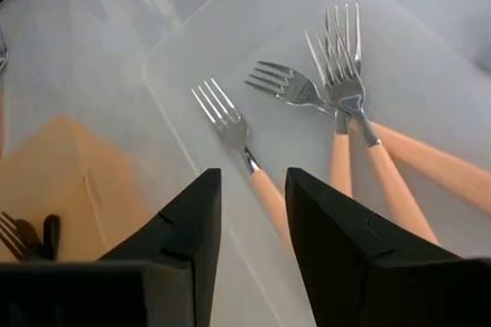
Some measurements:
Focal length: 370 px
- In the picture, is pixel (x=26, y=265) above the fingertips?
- No
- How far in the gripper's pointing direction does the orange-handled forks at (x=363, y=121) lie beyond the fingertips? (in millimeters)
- 130 mm
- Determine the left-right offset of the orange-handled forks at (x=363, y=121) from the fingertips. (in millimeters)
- Right 78 mm
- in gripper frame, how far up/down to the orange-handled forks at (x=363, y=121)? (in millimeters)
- Down 26 mm
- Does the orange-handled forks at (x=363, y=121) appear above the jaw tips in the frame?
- Yes
